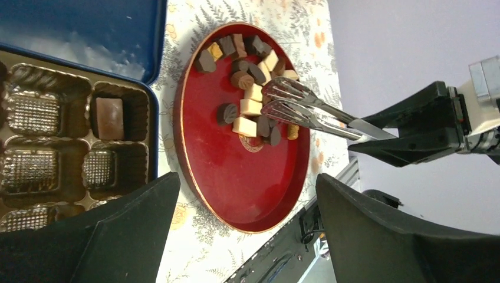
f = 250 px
required lateral move for the chocolate at pixel (x=242, y=79):
Left
viewer distance to the chocolate at pixel (x=242, y=79):
13.7 in
the tray at pixel (x=68, y=171) offset left or right of the fingertips:
Left: 5.5 in
the red plate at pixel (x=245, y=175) forward offset from fingertips along the approach axis:
4.9 in
the tray at pixel (x=68, y=171) approach depth from fingertips:
1.0 in
